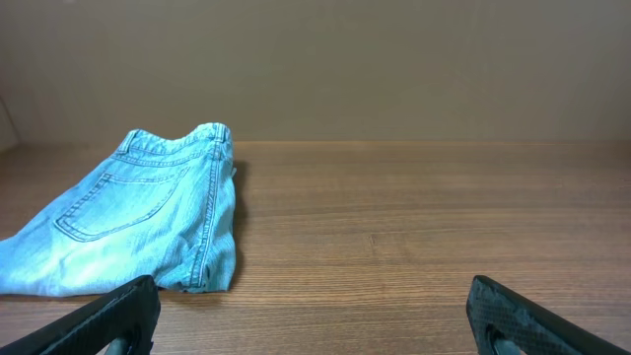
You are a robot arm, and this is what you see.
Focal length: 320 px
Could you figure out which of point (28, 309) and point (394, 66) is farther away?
point (394, 66)
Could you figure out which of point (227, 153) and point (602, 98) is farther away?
point (602, 98)
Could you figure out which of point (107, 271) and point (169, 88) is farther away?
point (169, 88)
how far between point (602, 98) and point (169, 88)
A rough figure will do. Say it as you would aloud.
eighty centimetres
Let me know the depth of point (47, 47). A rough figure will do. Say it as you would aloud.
fifty-two centimetres
